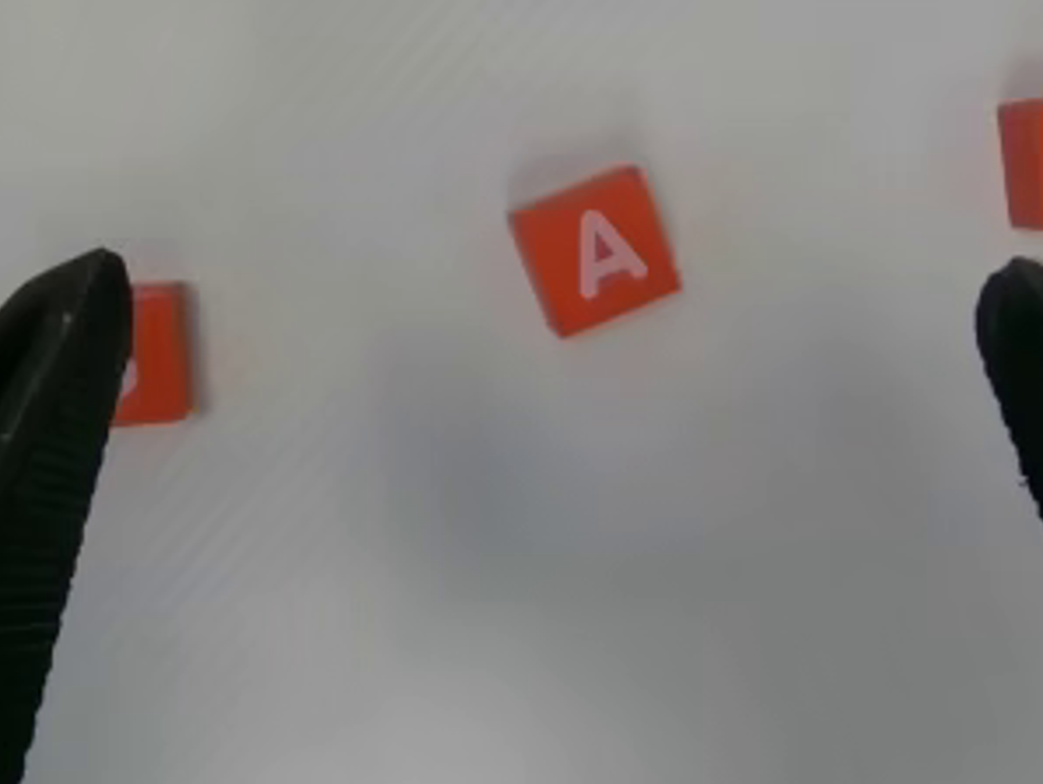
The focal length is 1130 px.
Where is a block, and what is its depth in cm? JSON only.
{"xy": [593, 232], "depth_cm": 24.7}
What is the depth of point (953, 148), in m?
0.27
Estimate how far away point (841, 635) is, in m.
0.28
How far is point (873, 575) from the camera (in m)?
0.28
